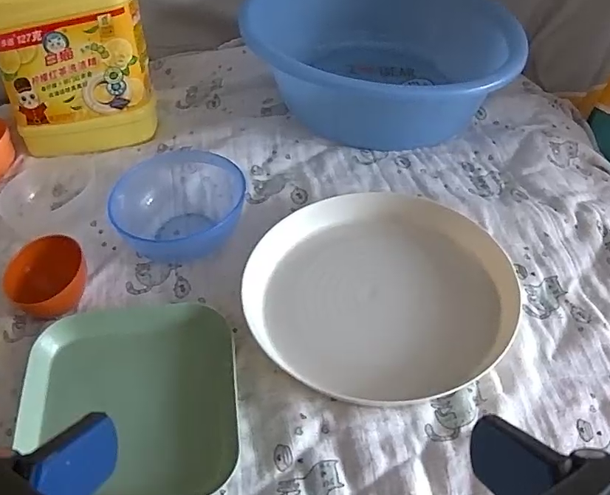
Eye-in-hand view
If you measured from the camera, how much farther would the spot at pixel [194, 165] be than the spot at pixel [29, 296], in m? 0.085 m.
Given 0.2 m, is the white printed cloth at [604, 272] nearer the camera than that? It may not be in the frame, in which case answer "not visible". No.
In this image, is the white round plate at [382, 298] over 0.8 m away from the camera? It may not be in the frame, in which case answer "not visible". No.
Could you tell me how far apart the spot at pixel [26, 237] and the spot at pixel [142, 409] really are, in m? 0.210 m.
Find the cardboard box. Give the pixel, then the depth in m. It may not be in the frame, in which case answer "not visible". not visible
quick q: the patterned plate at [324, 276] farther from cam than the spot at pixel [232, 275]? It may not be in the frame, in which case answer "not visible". not visible
